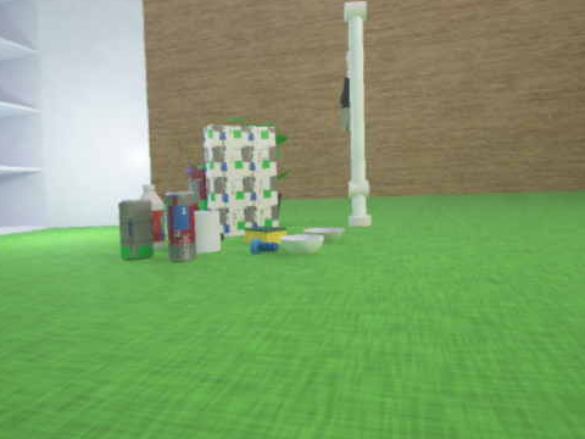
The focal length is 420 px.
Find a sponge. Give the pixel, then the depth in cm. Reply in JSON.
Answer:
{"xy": [265, 233], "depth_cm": 97.7}

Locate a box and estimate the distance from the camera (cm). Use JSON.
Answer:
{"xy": [241, 177], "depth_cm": 120.0}

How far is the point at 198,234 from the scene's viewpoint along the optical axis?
0.904 metres

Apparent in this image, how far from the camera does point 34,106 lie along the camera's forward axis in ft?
5.512

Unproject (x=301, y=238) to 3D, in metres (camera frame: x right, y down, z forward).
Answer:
(0.018, 0.039, 0.884)

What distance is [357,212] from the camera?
4.369 feet

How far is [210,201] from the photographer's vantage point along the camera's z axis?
1182 millimetres

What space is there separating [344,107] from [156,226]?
95.0 centimetres

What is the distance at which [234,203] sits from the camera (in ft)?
3.914

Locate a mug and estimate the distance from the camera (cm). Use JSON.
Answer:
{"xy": [207, 231], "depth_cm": 90.8}

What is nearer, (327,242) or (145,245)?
(145,245)

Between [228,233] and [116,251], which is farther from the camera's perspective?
[228,233]

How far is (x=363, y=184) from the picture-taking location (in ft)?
4.333

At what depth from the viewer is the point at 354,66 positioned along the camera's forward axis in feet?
4.077

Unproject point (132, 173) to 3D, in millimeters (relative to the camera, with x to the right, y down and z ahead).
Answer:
(-668, -190, 1705)

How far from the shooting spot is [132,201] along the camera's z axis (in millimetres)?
823

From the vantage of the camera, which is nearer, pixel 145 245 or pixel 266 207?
pixel 145 245

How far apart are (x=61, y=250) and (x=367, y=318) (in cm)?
87.2

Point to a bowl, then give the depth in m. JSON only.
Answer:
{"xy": [301, 245], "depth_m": 0.804}

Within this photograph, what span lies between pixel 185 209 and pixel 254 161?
466mm

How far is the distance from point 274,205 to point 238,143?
21.5 cm
